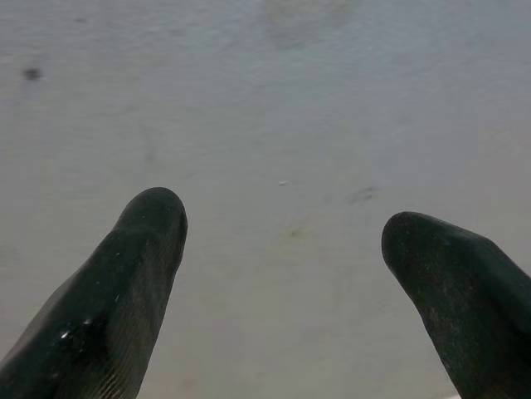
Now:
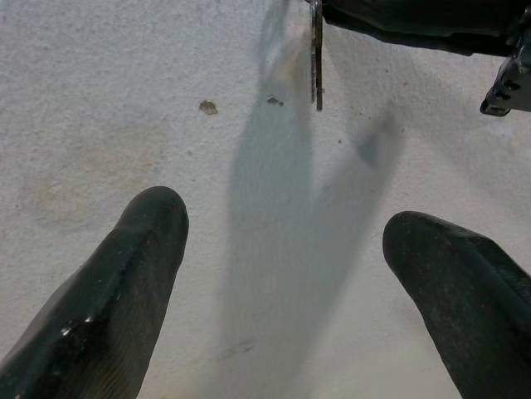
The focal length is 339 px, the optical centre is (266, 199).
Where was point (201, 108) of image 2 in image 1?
out of view
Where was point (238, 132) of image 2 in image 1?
out of view
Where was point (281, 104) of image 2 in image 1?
out of view
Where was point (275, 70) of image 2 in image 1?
out of view
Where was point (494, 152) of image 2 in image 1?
out of view
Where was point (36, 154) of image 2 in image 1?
out of view
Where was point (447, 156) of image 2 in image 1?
out of view
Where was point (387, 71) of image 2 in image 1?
out of view
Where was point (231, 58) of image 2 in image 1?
out of view
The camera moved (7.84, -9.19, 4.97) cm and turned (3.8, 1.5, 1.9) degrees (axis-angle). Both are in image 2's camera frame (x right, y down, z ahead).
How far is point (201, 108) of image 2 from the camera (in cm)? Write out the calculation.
Match in image 1: out of view, so can't triangulate
Depth ≈ 16.4 cm
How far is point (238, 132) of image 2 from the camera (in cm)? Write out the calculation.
Match in image 1: out of view, so can't triangulate
Depth ≈ 17.7 cm
